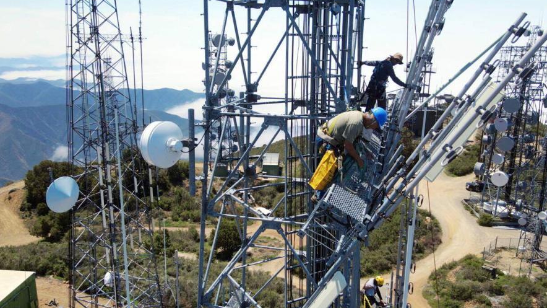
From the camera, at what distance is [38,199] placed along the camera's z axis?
110 ft

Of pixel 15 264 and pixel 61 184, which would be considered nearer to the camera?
pixel 61 184

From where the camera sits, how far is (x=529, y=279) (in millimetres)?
19743

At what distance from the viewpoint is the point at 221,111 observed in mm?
8525

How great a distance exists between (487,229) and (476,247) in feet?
10.9

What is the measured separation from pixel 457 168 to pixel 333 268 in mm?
36346

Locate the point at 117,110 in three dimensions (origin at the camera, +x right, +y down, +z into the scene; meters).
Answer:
(-4.49, -1.25, 12.10)

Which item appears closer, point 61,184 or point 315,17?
point 315,17

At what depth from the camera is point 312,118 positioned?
7686 millimetres

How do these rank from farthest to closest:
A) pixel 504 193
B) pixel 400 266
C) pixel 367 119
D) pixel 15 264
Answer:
pixel 504 193
pixel 15 264
pixel 400 266
pixel 367 119

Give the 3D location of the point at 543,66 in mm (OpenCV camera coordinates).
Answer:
(15715, -5077, 25411)

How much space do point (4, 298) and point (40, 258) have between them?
6.29 meters

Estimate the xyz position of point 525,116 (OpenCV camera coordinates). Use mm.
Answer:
(15496, -2279, 26756)

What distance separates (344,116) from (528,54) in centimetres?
250

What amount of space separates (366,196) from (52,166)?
34.2 meters

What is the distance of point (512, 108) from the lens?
2256 centimetres

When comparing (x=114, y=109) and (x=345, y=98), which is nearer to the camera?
(x=345, y=98)

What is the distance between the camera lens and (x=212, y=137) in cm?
1155

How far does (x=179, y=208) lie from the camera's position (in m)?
33.0

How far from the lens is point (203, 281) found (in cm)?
837

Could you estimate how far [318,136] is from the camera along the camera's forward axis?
7344 millimetres

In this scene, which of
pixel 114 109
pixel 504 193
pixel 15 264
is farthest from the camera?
pixel 504 193

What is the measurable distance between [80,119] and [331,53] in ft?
26.4
